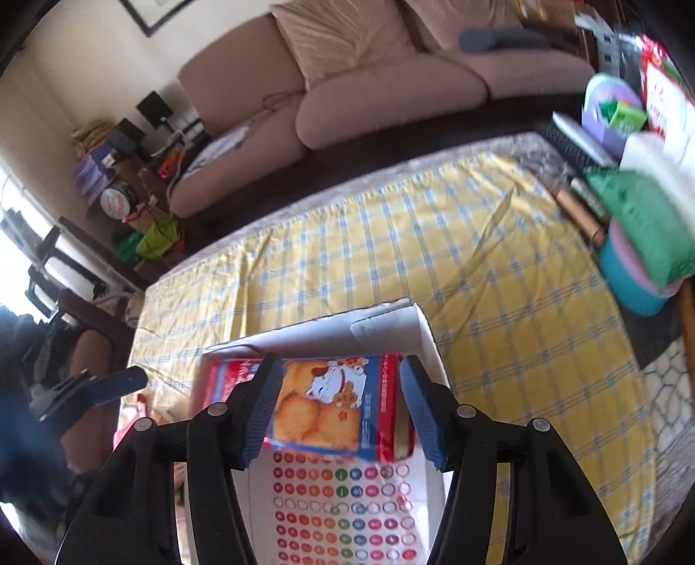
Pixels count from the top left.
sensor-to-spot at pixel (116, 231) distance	129.2 cm.
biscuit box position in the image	(330, 404)
